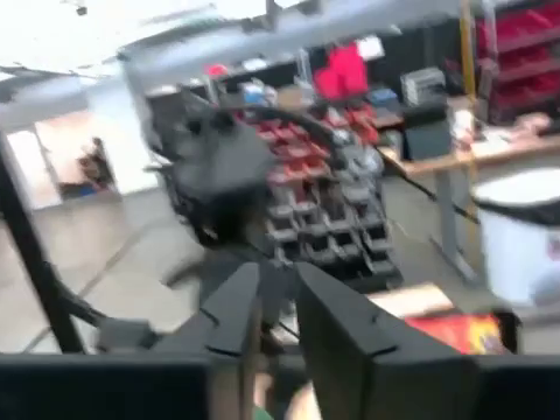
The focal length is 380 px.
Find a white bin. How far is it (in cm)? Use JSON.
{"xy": [525, 202], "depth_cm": 175.5}
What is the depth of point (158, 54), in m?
4.85
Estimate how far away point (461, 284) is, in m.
2.25
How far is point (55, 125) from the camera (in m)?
5.04
